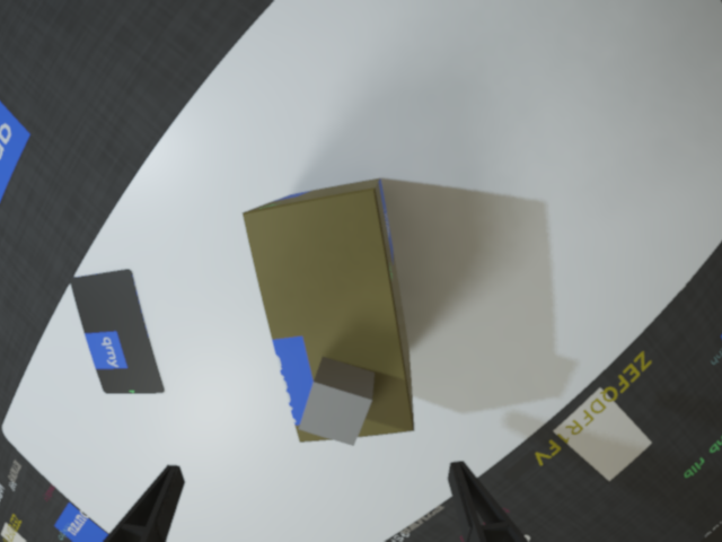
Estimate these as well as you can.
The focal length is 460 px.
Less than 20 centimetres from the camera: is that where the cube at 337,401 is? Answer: yes
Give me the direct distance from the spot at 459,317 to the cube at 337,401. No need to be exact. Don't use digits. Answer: twelve centimetres
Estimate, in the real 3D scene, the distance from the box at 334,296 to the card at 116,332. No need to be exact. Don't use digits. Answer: eighteen centimetres
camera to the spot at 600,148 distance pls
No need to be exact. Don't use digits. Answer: twenty-two centimetres
